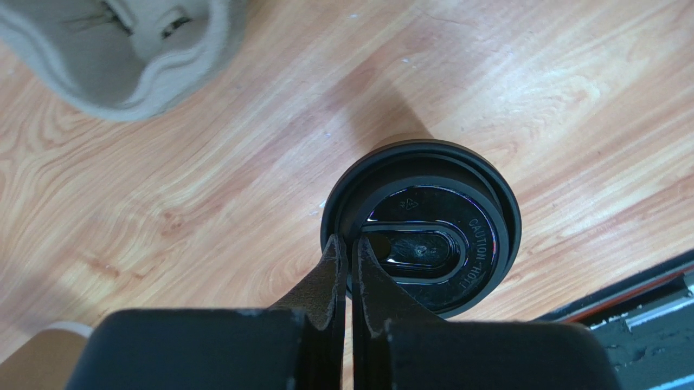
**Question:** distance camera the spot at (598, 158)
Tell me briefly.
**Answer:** In camera coordinates, the spot at (598, 158) has a depth of 24.2 cm.

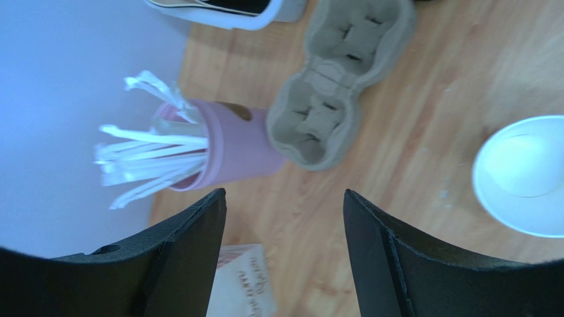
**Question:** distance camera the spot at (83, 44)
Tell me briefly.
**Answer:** In camera coordinates, the spot at (83, 44) has a depth of 40.7 cm.

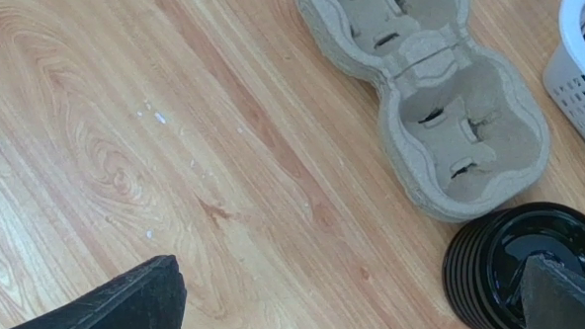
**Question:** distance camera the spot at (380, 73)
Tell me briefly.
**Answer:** In camera coordinates, the spot at (380, 73) has a depth of 41.1 cm.

